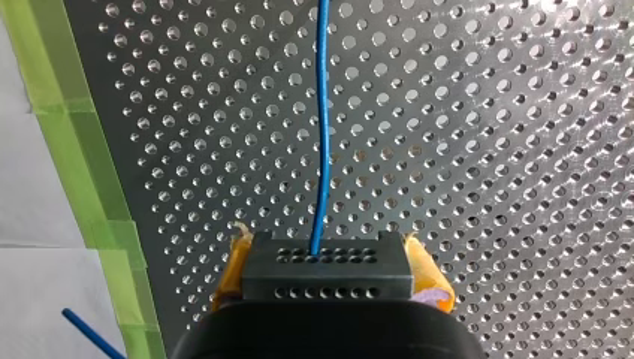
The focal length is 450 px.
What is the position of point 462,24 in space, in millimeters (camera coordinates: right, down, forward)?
(93, -108, 291)

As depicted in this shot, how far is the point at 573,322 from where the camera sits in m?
0.373

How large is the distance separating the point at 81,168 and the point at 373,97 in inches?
9.37

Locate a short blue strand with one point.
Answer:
(90, 332)

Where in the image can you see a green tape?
[68, 135]

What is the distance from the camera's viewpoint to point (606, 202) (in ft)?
1.074

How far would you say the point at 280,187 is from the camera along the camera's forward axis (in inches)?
13.83

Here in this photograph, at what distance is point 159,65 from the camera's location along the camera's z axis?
1.061ft

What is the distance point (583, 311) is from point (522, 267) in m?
0.065

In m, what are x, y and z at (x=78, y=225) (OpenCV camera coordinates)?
(-0.204, 0.028, 0.384)

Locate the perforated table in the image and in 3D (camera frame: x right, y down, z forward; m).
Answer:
(486,150), at (0.120, -0.030, 0.322)

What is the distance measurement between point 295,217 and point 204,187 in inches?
3.00

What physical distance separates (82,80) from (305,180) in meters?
0.180

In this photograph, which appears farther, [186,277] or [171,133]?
[186,277]

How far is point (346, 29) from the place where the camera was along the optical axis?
0.300 metres

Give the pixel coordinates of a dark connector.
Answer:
(326, 275)

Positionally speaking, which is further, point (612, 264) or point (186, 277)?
point (186, 277)

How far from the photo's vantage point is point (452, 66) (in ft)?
0.990

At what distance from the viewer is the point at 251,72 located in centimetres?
32.0

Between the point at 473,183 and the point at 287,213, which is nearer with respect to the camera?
the point at 473,183

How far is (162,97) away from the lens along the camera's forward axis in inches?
13.11

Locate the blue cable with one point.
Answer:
[322, 135]

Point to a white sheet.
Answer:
[30, 186]
